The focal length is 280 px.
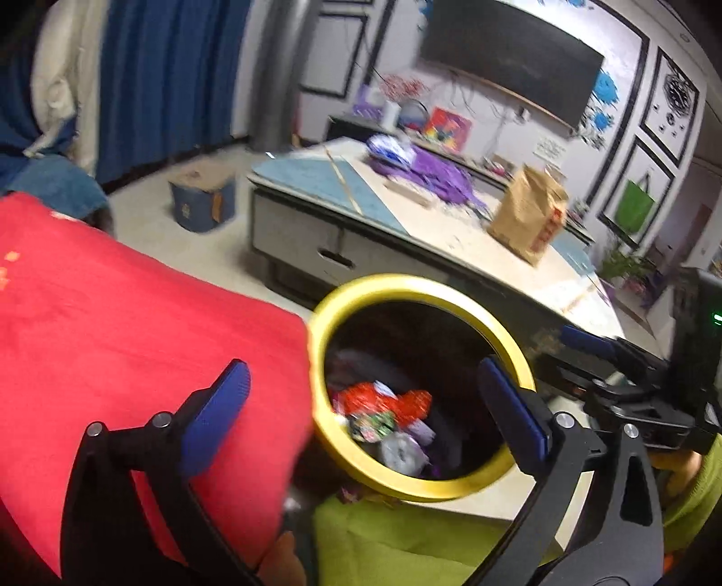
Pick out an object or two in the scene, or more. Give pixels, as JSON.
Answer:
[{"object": "red cushion", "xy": [113, 325]}, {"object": "green fabric", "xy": [406, 541]}]

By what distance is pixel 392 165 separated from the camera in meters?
0.90

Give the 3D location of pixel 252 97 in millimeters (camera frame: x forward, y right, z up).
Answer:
(1788, -907, 1578)

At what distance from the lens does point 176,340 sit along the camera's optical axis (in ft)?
0.49

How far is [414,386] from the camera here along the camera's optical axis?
461mm

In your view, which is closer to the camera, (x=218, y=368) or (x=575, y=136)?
(x=218, y=368)

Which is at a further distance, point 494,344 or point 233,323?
point 494,344

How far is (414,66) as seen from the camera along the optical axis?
1526mm

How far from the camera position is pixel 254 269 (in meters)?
1.03

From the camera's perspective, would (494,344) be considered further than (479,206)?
No

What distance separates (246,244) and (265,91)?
4.709ft

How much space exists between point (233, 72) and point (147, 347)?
2188 mm

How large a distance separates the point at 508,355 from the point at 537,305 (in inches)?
14.62

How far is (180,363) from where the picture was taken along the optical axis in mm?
138

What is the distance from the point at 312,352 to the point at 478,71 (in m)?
2.03

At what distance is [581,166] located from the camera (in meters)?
1.40

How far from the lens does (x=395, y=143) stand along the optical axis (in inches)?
34.69

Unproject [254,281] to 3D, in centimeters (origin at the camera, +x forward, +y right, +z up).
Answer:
(98.7, -39.7, 1.9)
